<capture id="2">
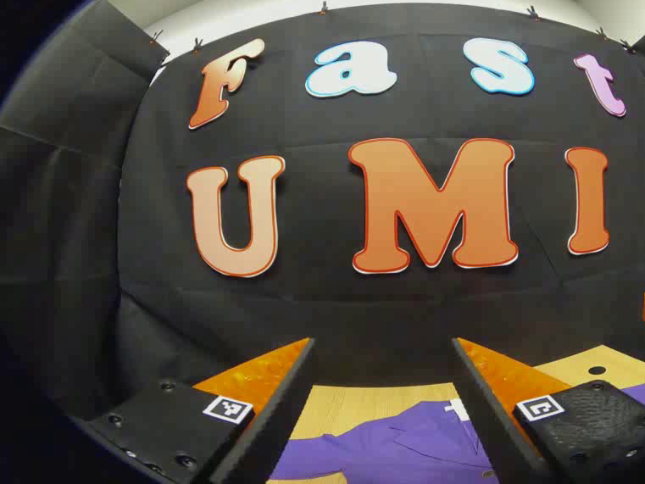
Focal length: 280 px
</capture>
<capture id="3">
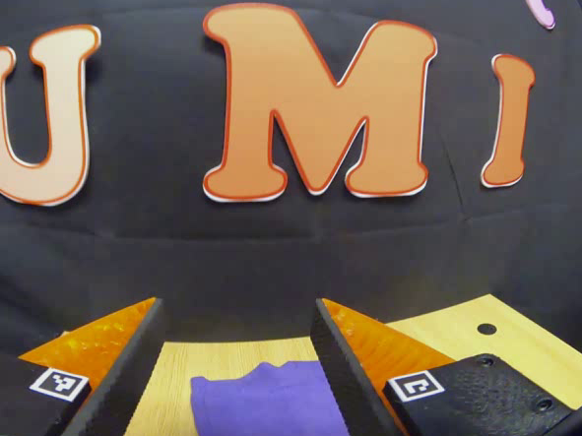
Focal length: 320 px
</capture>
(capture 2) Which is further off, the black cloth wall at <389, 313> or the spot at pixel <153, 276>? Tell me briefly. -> It would be the spot at pixel <153, 276>.
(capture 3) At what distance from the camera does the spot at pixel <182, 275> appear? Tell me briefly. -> Somewhere near 244 mm.
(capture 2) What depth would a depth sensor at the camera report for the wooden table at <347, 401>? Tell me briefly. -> 628 mm.
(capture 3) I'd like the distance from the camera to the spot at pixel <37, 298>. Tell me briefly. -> The spot at pixel <37, 298> sits about 232 mm away.
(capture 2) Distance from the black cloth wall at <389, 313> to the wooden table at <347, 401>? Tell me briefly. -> It's about 327 mm.
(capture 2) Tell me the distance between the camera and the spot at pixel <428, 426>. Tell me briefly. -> Depth: 449 mm.
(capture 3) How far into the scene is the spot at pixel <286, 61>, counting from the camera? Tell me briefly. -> Estimated at 179 mm.
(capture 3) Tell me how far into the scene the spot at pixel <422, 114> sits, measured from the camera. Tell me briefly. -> Looks like 220 mm.
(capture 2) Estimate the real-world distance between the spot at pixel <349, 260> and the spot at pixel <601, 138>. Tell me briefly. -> About 855 mm.
